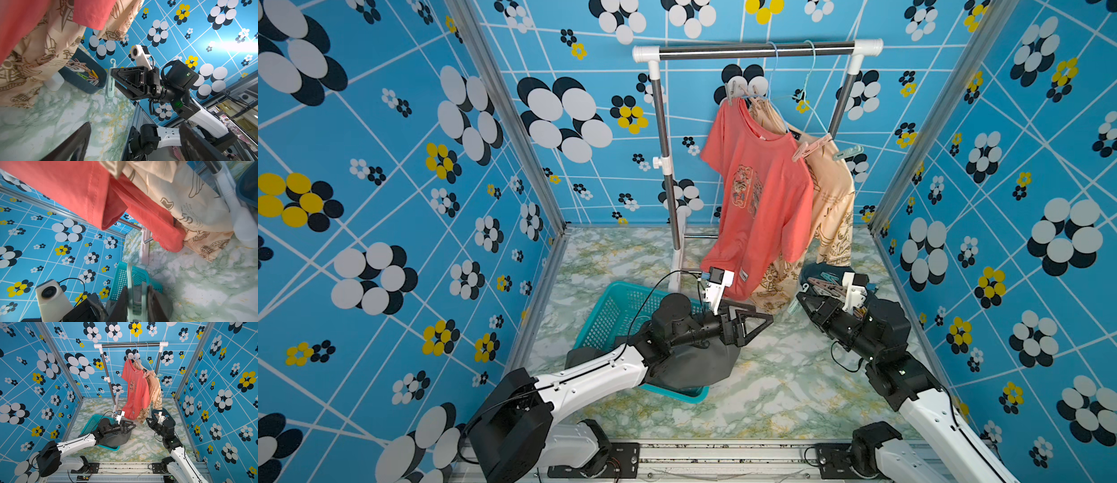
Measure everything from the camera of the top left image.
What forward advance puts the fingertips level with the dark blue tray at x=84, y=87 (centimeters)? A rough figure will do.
Around 27 centimeters to go.
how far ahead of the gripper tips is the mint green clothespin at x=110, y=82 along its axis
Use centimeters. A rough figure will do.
11 centimeters from the fingertips.
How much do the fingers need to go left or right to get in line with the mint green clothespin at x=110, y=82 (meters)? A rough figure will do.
It comes to 0.05 meters to the left.
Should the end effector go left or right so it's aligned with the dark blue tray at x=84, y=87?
Pretty sure it's left.
